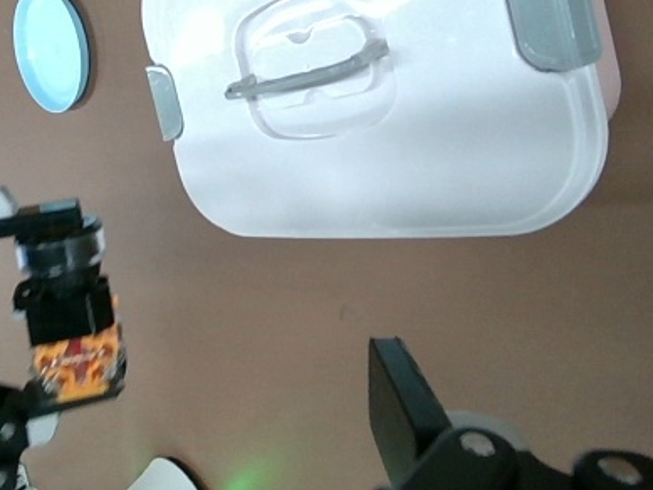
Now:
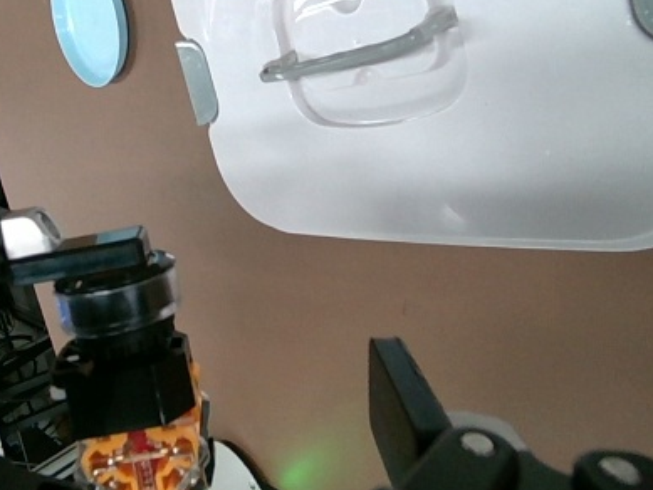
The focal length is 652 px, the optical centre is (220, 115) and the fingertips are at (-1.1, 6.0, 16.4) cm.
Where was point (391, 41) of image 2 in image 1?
[336, 65]
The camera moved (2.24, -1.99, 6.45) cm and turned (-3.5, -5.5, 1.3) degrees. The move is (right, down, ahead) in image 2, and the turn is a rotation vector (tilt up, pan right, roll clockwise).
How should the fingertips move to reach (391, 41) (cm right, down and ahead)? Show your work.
Same point in image 1: (336, 65)
Lens distortion: small
With the camera's turn undone = (336, 65) rotated by (3.5, 5.5, -1.3) degrees = (401, 20)
Disparity in y = 20 - 41 = -21 px
Pixels from centre = 20 - 115 = -95 px
Depth = (focal length * move down - pixels from centre * move ahead) / disparity = (652 * (-1.99) - (-95) * 6.45) / (-21) = (-1297.48 - (-612.75)) / (-21) = -684.73 / (-21) = 32.6 cm
Right of the camera = (x - centre x) * depth / focal length = (391 - 220) * 32.6 / 652 = 8.6 cm
Down from the camera = (y - centre y) * depth / focal length = (41 - 115) * 32.6 / 652 = -3.7 cm
Offset = (right, down, depth) - fingertips = (8.6, -3.7, 32.6) - (-1.1, 6.0, 16.4) = (9.7, -9.7, 16.2) cm
Between the fingers? no
